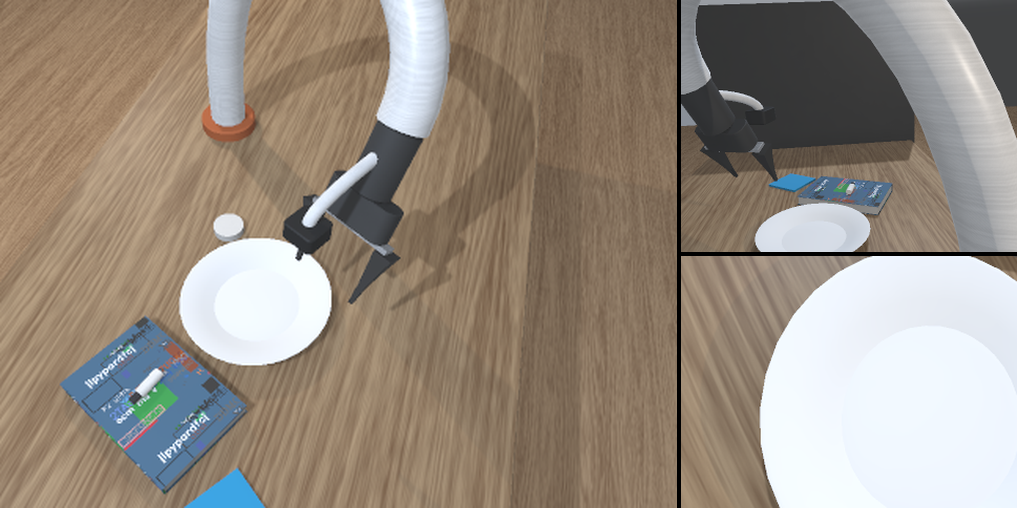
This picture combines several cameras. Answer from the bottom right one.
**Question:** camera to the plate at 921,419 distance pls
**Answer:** 8.3 inches

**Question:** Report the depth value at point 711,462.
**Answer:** 7.7 inches

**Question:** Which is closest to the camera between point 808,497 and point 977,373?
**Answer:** Point 808,497

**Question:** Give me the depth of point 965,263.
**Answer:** 8.4 inches

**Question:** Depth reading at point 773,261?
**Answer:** 8.5 inches

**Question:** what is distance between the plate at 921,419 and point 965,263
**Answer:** 3.8 inches

